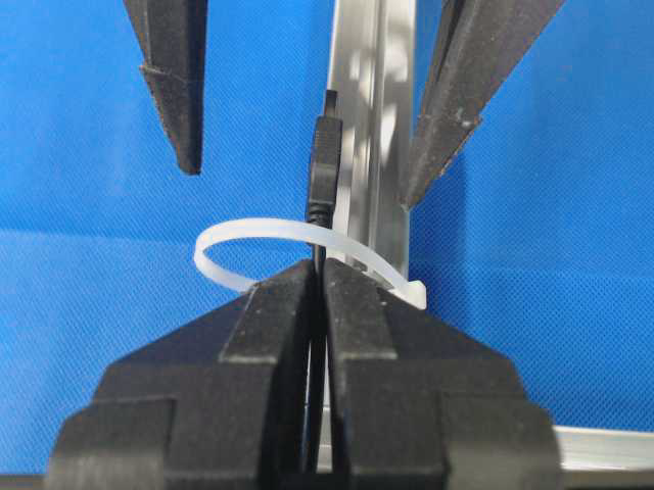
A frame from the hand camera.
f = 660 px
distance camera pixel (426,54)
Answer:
26.6 cm
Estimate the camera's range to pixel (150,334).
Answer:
22.1 cm
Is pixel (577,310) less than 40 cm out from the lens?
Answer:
Yes
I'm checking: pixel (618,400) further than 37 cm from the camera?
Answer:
No
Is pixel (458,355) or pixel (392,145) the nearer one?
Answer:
Pixel (458,355)
